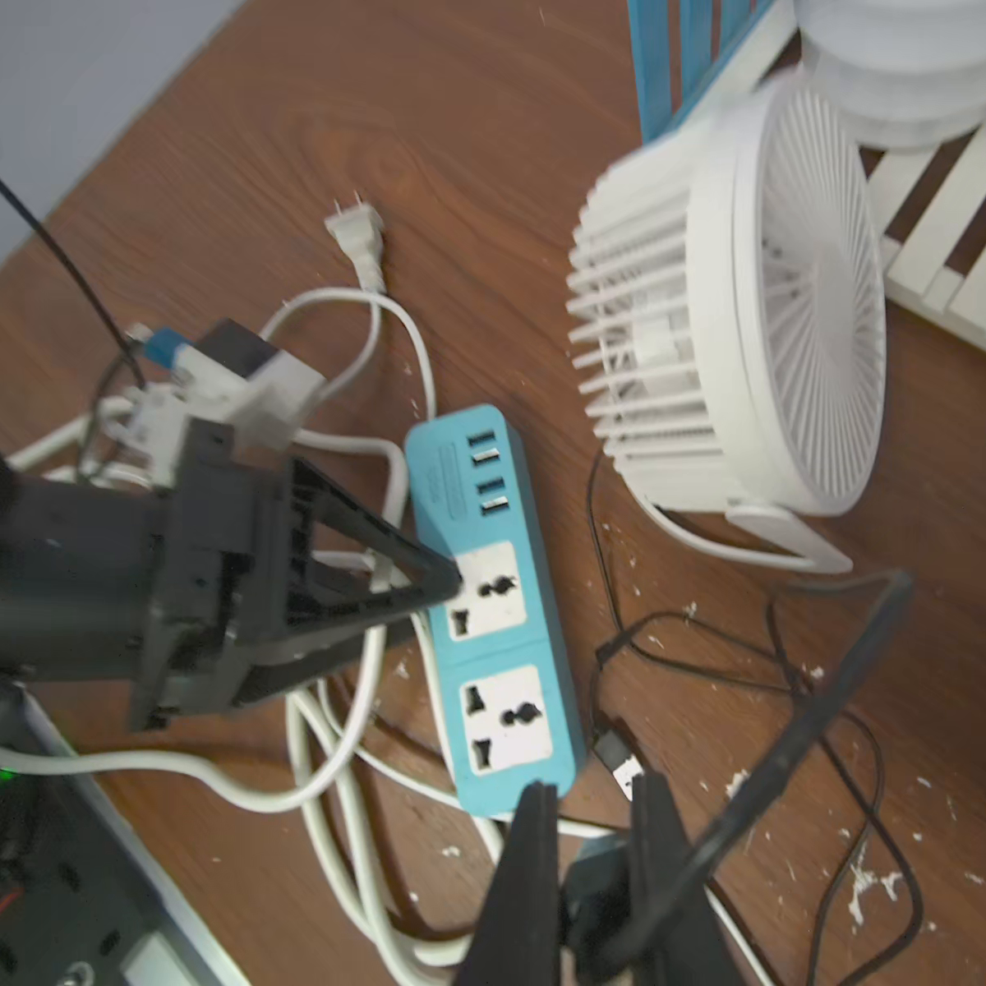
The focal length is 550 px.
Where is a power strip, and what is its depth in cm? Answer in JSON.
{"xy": [496, 596], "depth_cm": 23.2}
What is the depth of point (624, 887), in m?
0.078
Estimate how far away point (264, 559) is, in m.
0.180
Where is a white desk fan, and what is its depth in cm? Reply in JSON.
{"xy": [768, 290], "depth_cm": 15.1}
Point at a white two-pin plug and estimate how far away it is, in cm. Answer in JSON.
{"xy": [357, 232], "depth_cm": 31.0}
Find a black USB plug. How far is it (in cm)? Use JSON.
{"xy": [616, 751], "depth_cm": 23.7}
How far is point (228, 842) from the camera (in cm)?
26.1
